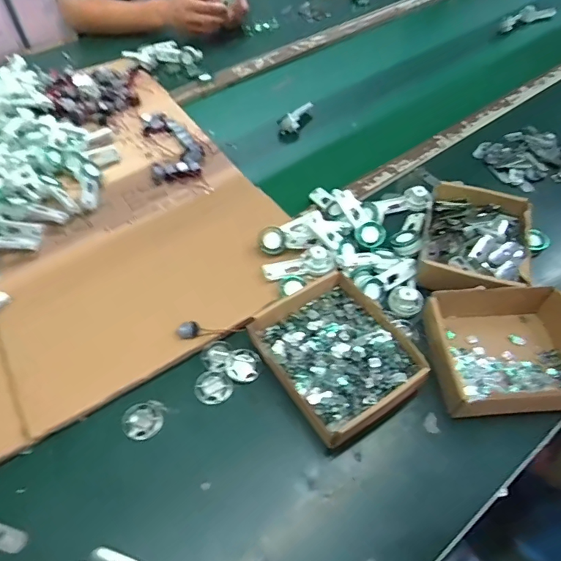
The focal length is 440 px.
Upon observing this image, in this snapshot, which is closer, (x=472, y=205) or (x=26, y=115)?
(x=472, y=205)

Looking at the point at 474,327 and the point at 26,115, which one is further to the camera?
the point at 26,115

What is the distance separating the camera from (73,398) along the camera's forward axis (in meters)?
0.514

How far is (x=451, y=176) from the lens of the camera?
775mm

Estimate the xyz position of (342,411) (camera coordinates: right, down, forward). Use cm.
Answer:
(6.6, 13.9, 46.6)

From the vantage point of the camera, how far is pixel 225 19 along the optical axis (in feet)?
3.316

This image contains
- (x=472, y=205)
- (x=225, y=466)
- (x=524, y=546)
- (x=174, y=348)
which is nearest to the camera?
(x=225, y=466)

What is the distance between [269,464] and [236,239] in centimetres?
33.6

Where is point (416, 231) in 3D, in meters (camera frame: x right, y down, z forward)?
(0.193, -0.069, 0.624)

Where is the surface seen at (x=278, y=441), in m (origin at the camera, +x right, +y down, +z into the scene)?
(-0.002, 0.180, 0.489)

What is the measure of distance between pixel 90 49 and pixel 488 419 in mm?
1190

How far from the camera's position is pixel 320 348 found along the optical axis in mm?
531

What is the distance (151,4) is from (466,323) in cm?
99.1

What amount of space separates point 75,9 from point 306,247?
909mm

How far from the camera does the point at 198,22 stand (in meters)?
1.007

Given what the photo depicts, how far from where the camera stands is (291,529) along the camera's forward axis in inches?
17.36

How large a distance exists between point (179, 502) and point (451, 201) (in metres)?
0.547

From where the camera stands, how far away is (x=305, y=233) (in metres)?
0.604

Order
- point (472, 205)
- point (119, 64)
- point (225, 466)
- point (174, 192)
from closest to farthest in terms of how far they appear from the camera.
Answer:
point (225, 466), point (472, 205), point (174, 192), point (119, 64)

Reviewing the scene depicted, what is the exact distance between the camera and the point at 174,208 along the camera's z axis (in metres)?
0.693

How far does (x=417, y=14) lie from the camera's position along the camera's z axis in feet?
3.848

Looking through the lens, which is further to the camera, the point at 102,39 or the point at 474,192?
the point at 102,39

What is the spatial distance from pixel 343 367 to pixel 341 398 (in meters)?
0.040
